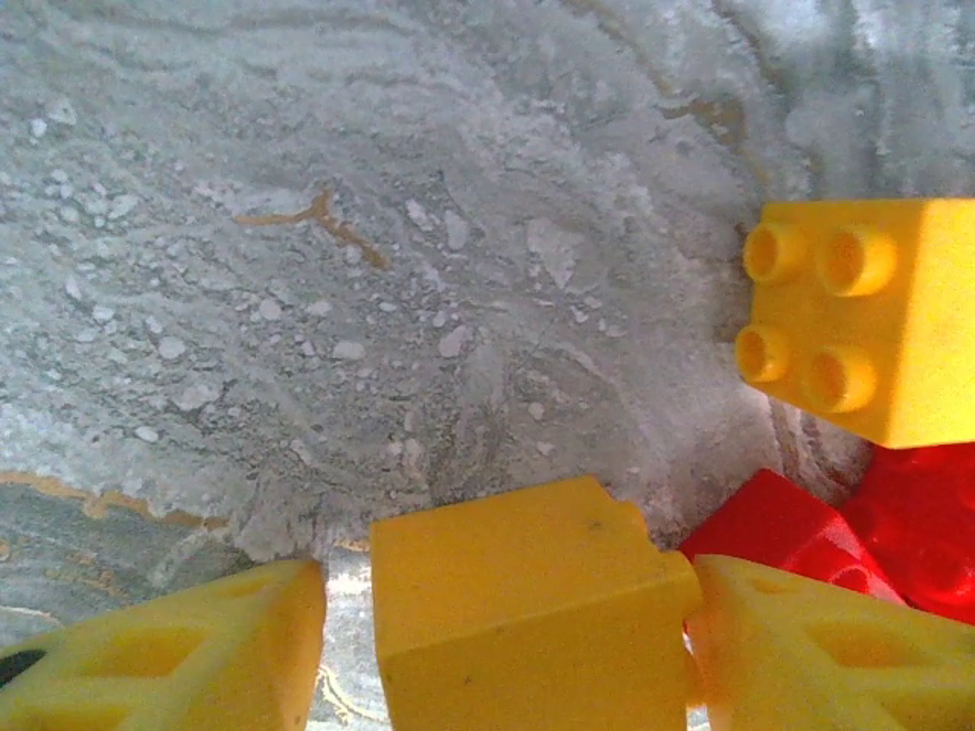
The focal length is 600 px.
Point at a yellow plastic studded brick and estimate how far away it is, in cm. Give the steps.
Location: (518, 609)
Edge pixels: (374, 603), (698, 603)
Size in the image = 698 - 374 = 324 px
Real size ≈ 4.1 cm
Distance from the camera = focal length × real size / size in the image = 600 × 4.1 / 324 = 7.6 cm
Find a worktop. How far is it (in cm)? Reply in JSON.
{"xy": [381, 274], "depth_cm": 8.8}
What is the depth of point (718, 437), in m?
0.108
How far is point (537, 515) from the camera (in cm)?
9.2
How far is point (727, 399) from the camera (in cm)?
10.7
